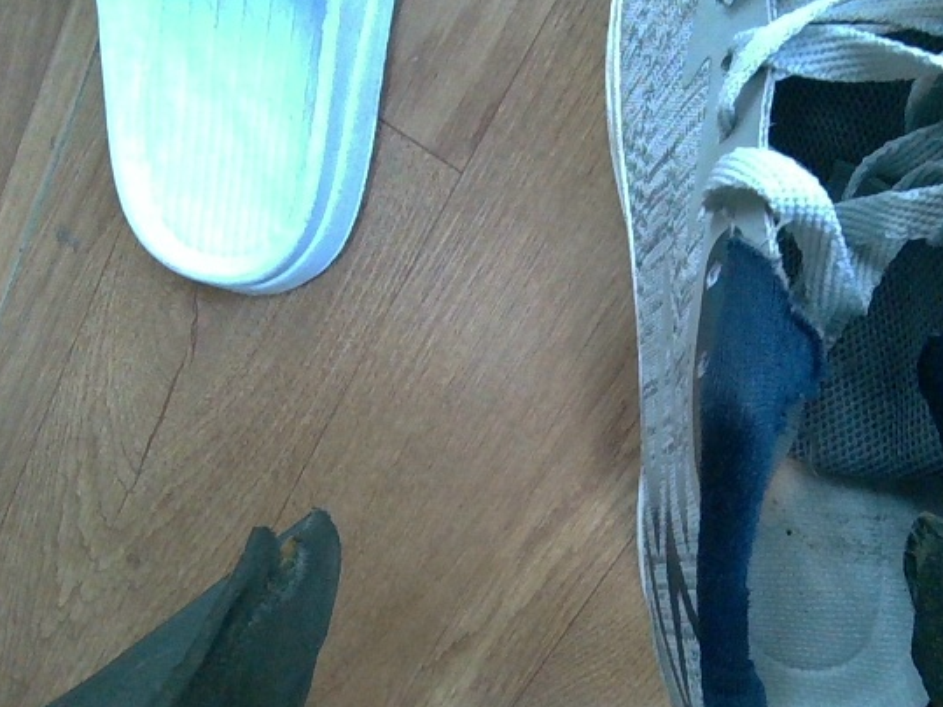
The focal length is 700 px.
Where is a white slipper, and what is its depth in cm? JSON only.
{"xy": [245, 62], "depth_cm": 20.4}
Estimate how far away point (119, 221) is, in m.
0.242
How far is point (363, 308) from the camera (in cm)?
22.3
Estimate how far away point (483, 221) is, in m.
0.209
